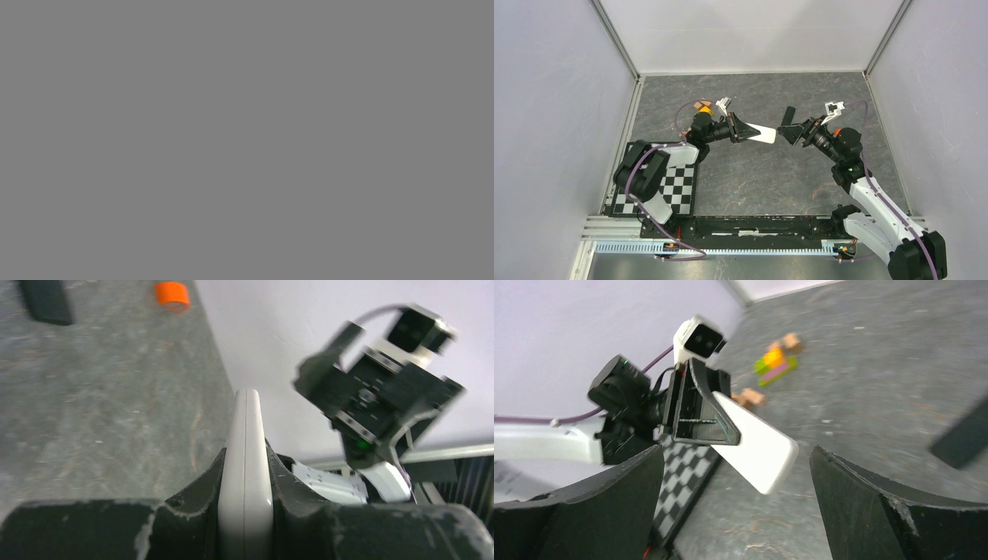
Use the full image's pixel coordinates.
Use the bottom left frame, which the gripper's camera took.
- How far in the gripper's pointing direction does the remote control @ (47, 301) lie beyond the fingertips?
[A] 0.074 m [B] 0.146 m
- [B]
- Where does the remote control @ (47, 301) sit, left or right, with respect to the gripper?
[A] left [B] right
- [A]
